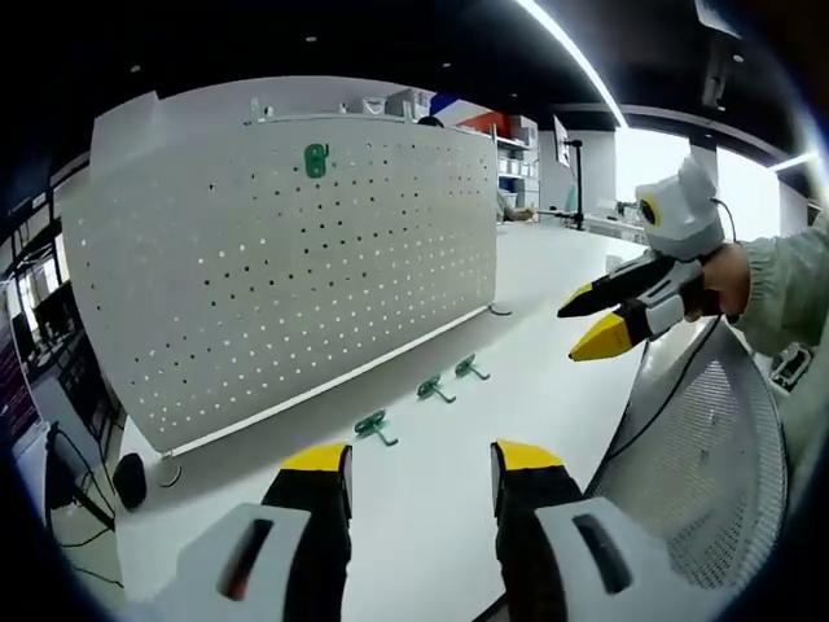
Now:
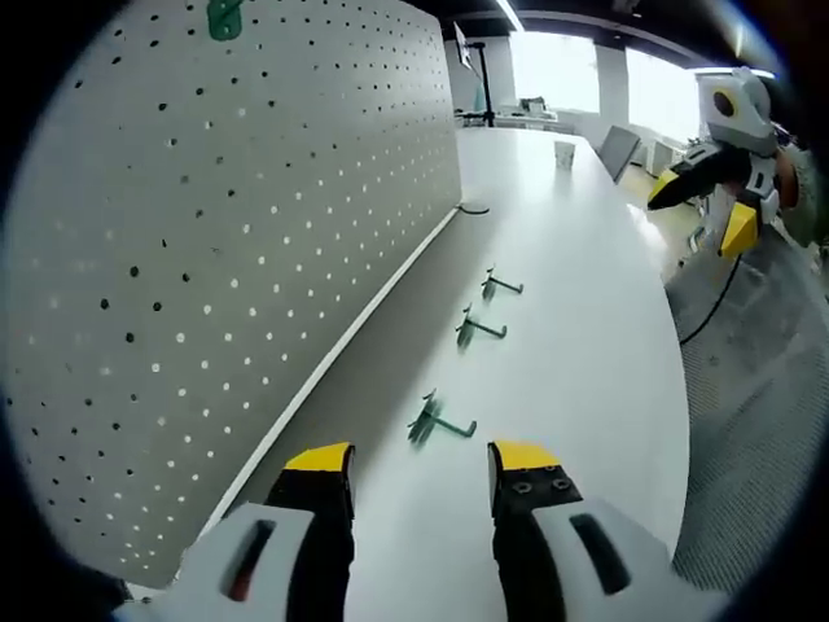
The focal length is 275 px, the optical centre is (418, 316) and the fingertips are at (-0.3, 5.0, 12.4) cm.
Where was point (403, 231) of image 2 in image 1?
[423, 315]
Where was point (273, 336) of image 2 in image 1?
[295, 357]
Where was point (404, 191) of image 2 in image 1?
[432, 286]
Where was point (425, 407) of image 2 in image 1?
[373, 420]
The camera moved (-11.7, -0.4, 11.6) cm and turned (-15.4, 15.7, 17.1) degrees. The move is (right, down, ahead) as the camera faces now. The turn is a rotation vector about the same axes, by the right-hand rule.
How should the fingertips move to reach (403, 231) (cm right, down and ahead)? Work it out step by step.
Same point in image 1: (423, 315)
Lens distortion: small
Without the rotation = (423, 315) rotated by (15.4, -15.7, -17.1) degrees = (333, 249)
Disparity in x = 333 - 403 = -70 px
Pixels from centre = 333 - 418 = -85 px
Depth = (focal length * move right - pixels from centre * move ahead) / disparity = (275 * (-11.7) - (-85) * 11.6) / (-70) = (-3217.5 - (-986)) / (-70) = -2231.5 / (-70) = 31.9 cm
Right of the camera: about -1.8 cm
Down from the camera: about -10.2 cm
Offset = (right, down, depth) - fingertips = (-1.8, -10.2, 31.9) - (-0.3, 5.0, 12.4) = (-1.5, -15.2, 19.5) cm
Is that point where the fingertips would close? no
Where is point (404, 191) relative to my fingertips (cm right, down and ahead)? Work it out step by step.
Same point in image 1: (432, 286)
Lens distortion: small
Without the rotation = (432, 286) rotated by (15.4, -15.7, -17.1) degrees = (332, 214)
Disparity in x = 332 - 404 = -72 px
Pixels from centre = 332 - 418 = -86 px
Depth = (focal length * move right - pixels from centre * move ahead) / disparity = (275 * (-11.7) - (-86) * 11.6) / (-72) = (-3217.5 - (-997.6)) / (-72) = -2219.9 / (-72) = 30.8 cm
Right of the camera: about -1.7 cm
Down from the camera: about -15.2 cm
Offset = (right, down, depth) - fingertips = (-1.7, -15.2, 30.8) - (-0.3, 5.0, 12.4) = (-1.4, -20.2, 18.4) cm
Is that point where the fingertips would close? no
